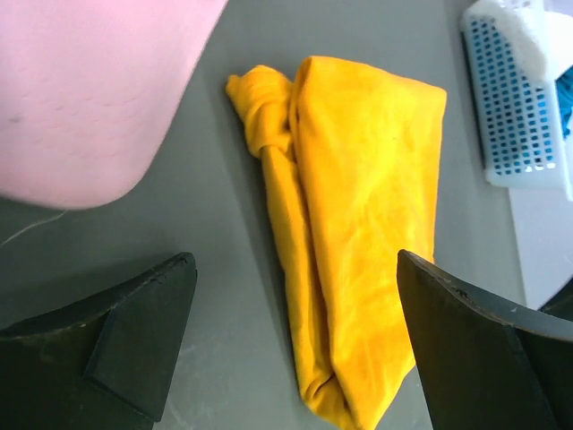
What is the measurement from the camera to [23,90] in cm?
8.3

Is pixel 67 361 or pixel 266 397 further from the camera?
pixel 266 397

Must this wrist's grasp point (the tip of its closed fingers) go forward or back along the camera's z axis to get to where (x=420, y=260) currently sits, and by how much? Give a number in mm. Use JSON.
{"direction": "back", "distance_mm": 20}

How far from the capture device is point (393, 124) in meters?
0.226

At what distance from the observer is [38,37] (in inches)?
3.42

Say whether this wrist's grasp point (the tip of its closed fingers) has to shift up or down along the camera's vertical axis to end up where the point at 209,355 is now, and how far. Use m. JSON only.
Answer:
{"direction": "down", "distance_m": 0.043}

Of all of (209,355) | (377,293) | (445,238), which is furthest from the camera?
(445,238)

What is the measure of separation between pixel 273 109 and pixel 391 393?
0.166 m

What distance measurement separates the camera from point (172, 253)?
148 millimetres

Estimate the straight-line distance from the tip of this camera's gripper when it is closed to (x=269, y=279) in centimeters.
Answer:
4.3

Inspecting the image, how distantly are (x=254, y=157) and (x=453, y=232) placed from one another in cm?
31.5

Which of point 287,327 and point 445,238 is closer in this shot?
point 287,327

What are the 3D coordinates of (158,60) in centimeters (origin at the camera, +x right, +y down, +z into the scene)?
(-4.9, -5.8, 12.9)

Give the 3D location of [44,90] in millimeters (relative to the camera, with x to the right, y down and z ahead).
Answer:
(-62, -32, 87)

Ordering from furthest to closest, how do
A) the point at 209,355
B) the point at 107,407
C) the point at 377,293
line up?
the point at 377,293
the point at 209,355
the point at 107,407

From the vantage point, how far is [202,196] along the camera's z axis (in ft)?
0.531

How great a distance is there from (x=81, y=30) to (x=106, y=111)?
22 mm

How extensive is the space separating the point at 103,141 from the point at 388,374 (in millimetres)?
181

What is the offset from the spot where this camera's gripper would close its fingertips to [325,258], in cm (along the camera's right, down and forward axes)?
(1.7, 0.3, 3.3)

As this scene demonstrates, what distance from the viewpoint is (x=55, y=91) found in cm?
9.0

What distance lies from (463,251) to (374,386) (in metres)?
0.301

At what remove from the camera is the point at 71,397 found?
0.070 metres

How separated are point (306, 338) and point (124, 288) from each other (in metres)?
0.111

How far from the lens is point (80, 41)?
0.096m

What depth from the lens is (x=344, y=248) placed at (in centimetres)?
18.9

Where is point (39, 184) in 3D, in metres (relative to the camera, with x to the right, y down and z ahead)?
(-0.064, -0.008, 0.088)

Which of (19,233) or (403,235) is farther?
(403,235)
